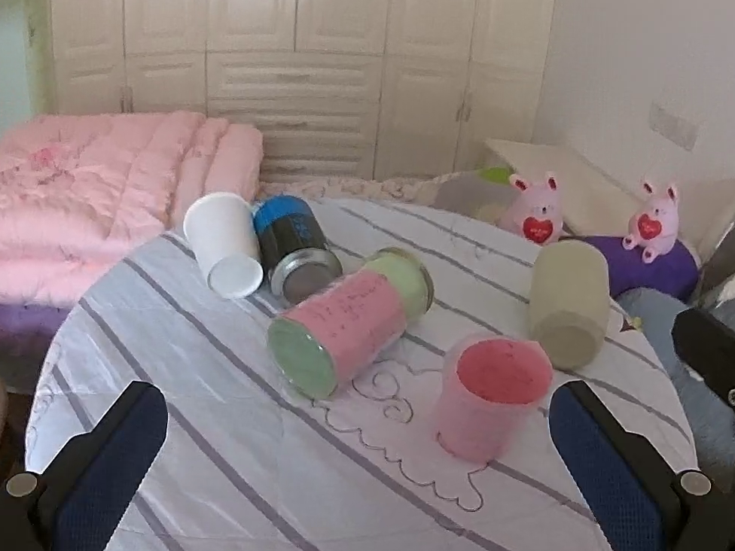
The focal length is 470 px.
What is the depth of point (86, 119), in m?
1.412
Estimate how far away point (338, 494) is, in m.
0.253
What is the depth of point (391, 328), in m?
0.342
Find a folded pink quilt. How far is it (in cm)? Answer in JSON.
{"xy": [63, 216], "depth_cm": 82.5}
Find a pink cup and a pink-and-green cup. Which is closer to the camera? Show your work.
Pink cup: pixel (490, 408), depth ~ 24.6 cm
Pink-and-green cup: pixel (346, 333), depth ~ 30.8 cm
Depths: 24.6 < 30.8
Closer to the camera: pink cup
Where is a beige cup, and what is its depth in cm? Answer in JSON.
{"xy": [569, 314], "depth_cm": 34.0}
